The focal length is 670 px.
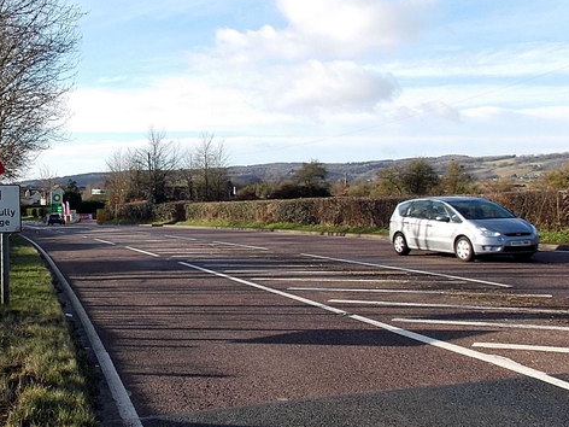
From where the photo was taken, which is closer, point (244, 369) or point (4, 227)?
point (244, 369)

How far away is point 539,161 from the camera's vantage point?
78.4 meters

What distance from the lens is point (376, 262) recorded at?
16199 millimetres

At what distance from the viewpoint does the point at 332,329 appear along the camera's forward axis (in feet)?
26.7

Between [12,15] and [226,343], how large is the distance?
25.7 ft

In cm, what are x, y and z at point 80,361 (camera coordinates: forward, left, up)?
(661, 204, -148)

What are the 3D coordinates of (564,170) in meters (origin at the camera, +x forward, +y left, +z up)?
(40.28, -16.57, 2.52)

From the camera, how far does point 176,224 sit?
56.3 m

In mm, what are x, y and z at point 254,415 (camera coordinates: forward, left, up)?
(5052, 225, -1536)

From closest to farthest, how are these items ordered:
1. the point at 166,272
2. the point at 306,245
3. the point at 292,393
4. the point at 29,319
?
the point at 292,393 < the point at 29,319 < the point at 166,272 < the point at 306,245

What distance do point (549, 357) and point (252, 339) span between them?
3.19 metres

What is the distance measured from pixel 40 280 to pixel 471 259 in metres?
9.55

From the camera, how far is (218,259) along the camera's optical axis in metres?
18.3

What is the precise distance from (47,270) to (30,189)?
49.9 ft

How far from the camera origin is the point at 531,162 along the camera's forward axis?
80284mm

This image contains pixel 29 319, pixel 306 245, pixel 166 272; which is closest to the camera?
pixel 29 319

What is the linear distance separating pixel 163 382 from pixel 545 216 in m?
18.5

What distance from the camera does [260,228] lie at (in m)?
38.1

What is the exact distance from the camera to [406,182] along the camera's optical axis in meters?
45.7

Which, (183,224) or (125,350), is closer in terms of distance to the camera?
(125,350)

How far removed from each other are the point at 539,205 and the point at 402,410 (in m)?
18.4

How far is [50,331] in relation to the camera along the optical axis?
771 cm

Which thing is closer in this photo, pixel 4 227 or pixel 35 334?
pixel 35 334
